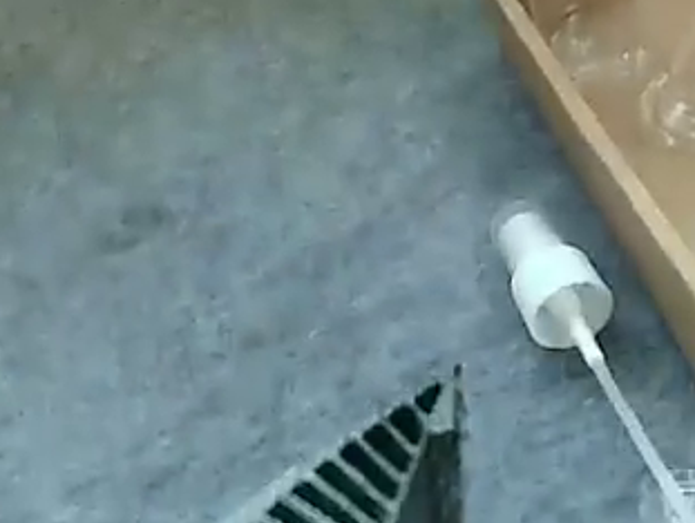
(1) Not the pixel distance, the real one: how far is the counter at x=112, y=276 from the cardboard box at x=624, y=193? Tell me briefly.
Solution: Approximately 168 mm.
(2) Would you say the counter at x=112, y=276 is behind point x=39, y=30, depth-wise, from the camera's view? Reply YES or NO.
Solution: NO.
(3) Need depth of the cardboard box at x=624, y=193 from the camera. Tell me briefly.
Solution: Somewhere near 236 mm.
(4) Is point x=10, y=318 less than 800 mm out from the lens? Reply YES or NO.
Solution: YES.
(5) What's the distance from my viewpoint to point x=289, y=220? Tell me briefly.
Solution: Roughly 320 mm.
